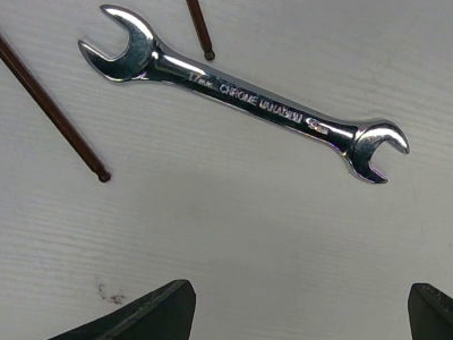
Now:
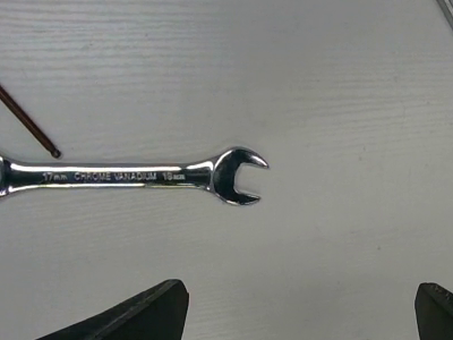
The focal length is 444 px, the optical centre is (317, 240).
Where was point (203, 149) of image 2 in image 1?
[354, 109]
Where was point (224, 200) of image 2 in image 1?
[353, 170]
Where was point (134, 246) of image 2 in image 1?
[246, 183]
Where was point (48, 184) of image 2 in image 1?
[189, 85]
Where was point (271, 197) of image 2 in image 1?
[395, 183]
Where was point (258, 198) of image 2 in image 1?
[385, 181]
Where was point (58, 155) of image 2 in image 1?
[211, 58]
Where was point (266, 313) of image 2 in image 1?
[341, 296]
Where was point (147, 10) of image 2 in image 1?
out of view
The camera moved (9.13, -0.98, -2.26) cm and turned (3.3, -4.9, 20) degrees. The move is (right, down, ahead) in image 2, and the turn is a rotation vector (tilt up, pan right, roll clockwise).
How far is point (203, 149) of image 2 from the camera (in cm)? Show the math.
In image 1: (354, 109)
Lens distortion: small
Without the rotation = (354, 109) rotated by (-3.3, 4.9, -20) degrees = (348, 124)
Shift in x = 348 − 203 = 145 px
Pixels from centre = 348 − 317 = 31 px
Depth = (focal length × move right − pixels from centre × move ahead) / shift = (444 × 9.13 − 31 × (-2.26)) / 145 = (4053.72 − (-70.06)) / 145 = 4123.78 / 145 = 28.4 cm
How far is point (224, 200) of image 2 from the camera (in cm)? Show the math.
In image 1: (353, 170)
Lens distortion: small
Without the rotation = (353, 170) rotated by (-3.3, 4.9, -20) degrees = (369, 180)
Shift in x = 369 − 224 = 145 px
Pixels from centre = 369 − 317 = 52 px
Depth = (focal length × move right − pixels from centre × move ahead) / shift = (444 × 9.13 − 52 × (-2.26)) / 145 = (4053.72 − (-117.52)) / 145 = 4171.24 / 145 = 28.8 cm
